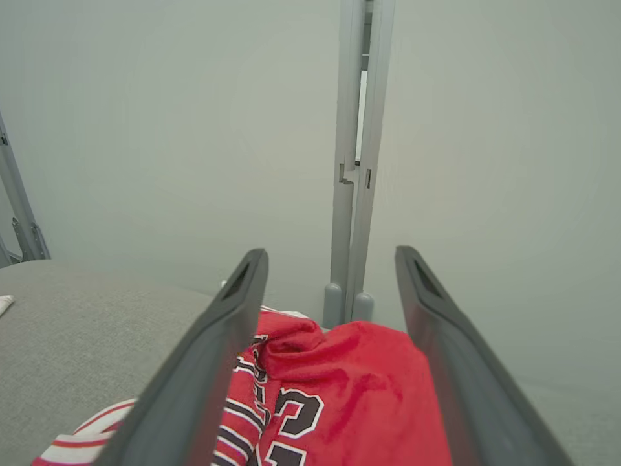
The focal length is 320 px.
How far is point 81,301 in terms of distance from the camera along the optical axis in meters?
0.42

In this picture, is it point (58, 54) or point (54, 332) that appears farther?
point (58, 54)

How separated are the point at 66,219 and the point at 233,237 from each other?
0.58 meters

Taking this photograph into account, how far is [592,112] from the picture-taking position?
1.377ft

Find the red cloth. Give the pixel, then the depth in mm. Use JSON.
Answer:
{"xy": [352, 395], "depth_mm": 276}

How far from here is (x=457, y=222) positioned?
54.2 centimetres

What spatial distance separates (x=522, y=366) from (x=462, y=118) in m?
0.48

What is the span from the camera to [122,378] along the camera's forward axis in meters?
0.30

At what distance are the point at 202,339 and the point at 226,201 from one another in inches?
26.35

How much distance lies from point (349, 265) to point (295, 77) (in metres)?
0.37

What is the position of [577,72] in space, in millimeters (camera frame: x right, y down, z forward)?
(364, -219, 410)

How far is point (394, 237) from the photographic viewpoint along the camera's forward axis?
1.943 ft

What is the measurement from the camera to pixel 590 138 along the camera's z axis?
43.1cm

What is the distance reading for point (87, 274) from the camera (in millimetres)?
495

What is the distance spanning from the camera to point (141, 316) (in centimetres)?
39.6

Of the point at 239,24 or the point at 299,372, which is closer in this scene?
the point at 299,372

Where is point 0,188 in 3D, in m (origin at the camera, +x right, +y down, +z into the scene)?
(-0.911, -0.130, 0.927)

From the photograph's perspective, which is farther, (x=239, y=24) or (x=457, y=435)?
(x=239, y=24)
